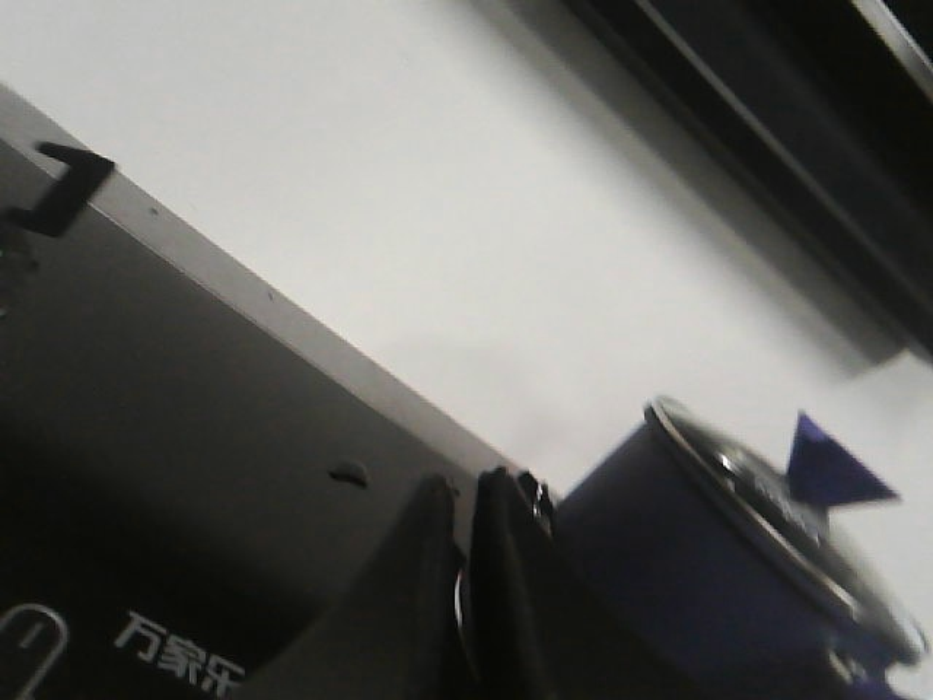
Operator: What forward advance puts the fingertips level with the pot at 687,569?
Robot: 149 millimetres.
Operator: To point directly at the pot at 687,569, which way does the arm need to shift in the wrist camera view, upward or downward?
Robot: Down.
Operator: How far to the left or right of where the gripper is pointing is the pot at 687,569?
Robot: Right: 95 millimetres.
